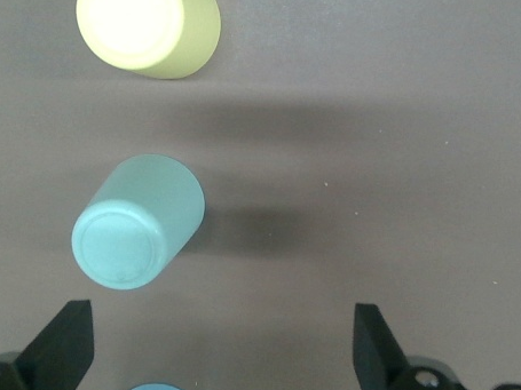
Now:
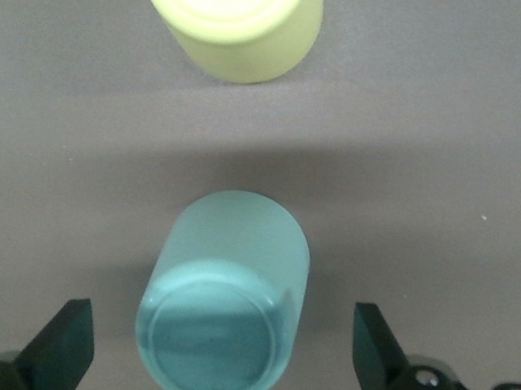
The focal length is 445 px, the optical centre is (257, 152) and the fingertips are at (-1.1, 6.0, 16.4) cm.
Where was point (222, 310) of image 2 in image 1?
[124, 231]
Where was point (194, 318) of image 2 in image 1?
[107, 235]
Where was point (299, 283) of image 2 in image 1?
[186, 221]
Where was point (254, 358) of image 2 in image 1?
[142, 261]
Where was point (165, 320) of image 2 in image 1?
[90, 234]
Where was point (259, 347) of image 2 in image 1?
[145, 254]
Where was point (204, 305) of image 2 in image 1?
[113, 227]
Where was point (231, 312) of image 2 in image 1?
[129, 233]
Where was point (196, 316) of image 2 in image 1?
[108, 234]
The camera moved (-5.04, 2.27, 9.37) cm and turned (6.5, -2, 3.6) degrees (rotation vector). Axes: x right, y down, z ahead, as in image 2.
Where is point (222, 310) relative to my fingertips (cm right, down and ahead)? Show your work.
Match in image 1: (124, 231)
Lens distortion: small
With the camera's turn undone = (124, 231) rotated by (-6.5, 2, -3.6) degrees = (144, 291)
Shift in x = 144 - 222 = -78 px
Pixels from centre = 144 - 257 = -113 px
Depth = (focal length * move right - pixels from centre * move ahead) / shift = (445 * (-5.04) - (-113) * 9.37) / (-78) = (-2242.8 - (-1058.81)) / (-78) = -1183.99 / (-78) = 15.2 cm
Right of the camera = (x - centre x) * depth / focal length = (222 - 257) * 15.2 / 445 = -1.2 cm
Down from the camera = (y - centre y) * depth / focal length = (310 - 152) * 15.2 / 445 = 5.4 cm
Offset = (right, down, depth) - fingertips = (-1.2, 5.4, 15.2) - (-1.1, 6.0, 16.4) = (-0.1, -0.6, -1.2) cm
Would closing now pinch that exact spot? yes
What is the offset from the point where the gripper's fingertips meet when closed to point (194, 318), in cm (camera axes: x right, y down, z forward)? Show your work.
Match in image 1: (107, 235)
Lens distortion: small
With the camera's turn undone = (107, 235) rotated by (-6.5, 2, -3.6) degrees = (127, 296)
Shift in x = 127 - 194 = -67 px
Pixels from centre = 127 - 257 = -130 px
Depth = (focal length * move right - pixels from centre * move ahead) / shift = (445 * (-5.04) - (-130) * 9.37) / (-67) = (-2242.8 - (-1218.1)) / (-67) = -1024.7 / (-67) = 15.3 cm
Right of the camera = (x - centre x) * depth / focal length = (194 - 257) * 15.3 / 445 = -2.2 cm
Down from the camera = (y - centre y) * depth / focal length = (318 - 152) * 15.3 / 445 = 5.7 cm
Offset = (right, down, depth) - fingertips = (-2.2, 5.7, 15.3) - (-1.1, 6.0, 16.4) = (-1.1, -0.3, -1.1) cm
Would closing now pinch that exact spot? yes
